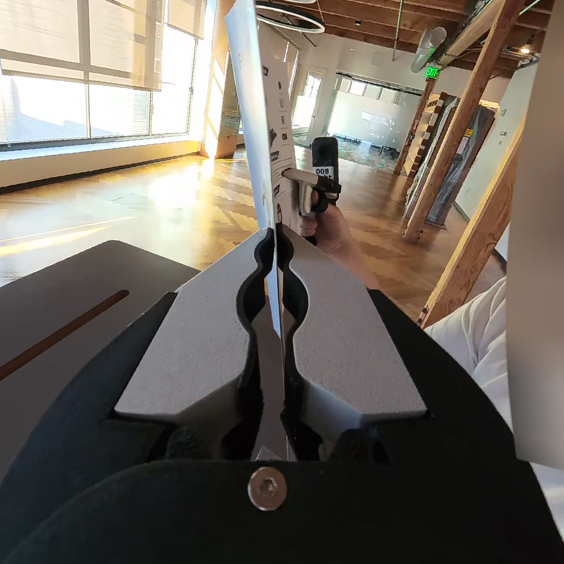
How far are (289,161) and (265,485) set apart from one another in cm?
44.7

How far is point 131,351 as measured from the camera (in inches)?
3.10

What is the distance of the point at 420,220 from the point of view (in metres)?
4.465

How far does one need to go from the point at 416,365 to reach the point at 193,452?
5.0cm

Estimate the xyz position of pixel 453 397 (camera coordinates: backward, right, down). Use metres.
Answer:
(-0.069, 0.035, 0.023)

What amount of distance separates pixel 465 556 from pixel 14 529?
6.5cm

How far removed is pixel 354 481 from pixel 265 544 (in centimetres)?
1.6

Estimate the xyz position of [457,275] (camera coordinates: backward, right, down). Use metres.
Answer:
(-2.416, 1.277, -0.069)

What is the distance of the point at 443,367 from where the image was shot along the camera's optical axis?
0.075 metres

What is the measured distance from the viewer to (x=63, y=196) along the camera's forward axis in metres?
3.375

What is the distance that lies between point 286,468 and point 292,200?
0.437 m

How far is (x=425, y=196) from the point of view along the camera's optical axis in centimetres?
429.2

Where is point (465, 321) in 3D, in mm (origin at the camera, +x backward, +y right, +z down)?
(-425, 232, 47)

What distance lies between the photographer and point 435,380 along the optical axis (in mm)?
73

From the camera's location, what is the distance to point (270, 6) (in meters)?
4.156

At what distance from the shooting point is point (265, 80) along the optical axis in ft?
0.555

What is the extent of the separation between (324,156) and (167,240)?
109.59 inches

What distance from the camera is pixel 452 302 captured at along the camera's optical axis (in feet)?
8.259
